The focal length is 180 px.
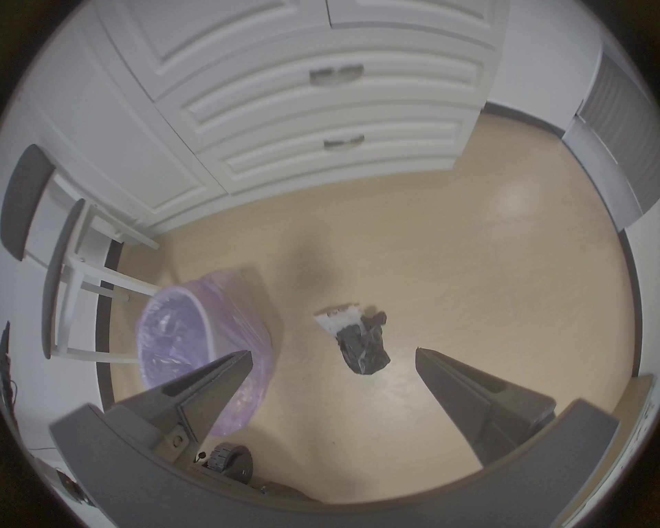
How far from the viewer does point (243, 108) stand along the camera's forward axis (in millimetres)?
291

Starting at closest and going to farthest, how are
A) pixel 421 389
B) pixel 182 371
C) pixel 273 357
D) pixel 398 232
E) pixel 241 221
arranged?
pixel 182 371 → pixel 421 389 → pixel 273 357 → pixel 398 232 → pixel 241 221

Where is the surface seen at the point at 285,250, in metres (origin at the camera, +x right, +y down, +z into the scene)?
(-0.131, -0.042, 0.517)

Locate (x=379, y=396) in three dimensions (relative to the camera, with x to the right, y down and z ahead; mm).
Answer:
(116, 310, 353)

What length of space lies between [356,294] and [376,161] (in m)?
0.41

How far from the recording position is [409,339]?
1.272 ft

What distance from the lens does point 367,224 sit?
0.51 m

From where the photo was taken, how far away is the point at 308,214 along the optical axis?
0.55 meters

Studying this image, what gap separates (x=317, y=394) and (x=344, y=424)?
0.10 meters

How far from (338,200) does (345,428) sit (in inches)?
25.19

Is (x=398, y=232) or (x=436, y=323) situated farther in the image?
(x=398, y=232)

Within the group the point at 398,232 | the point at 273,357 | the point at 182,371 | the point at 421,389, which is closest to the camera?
the point at 182,371

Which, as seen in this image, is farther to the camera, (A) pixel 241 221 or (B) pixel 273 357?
(A) pixel 241 221

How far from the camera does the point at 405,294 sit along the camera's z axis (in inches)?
16.75

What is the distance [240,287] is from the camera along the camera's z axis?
348 millimetres

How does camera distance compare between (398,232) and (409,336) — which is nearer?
(409,336)

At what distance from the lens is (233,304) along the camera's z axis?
0.30 metres

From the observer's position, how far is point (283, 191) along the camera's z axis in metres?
0.59

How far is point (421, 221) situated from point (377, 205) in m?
0.14

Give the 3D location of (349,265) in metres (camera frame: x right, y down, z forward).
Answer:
(0.052, 0.000, 0.473)

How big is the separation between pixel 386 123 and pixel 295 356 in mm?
635

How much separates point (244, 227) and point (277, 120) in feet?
1.18

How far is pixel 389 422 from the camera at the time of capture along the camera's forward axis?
32.6 centimetres
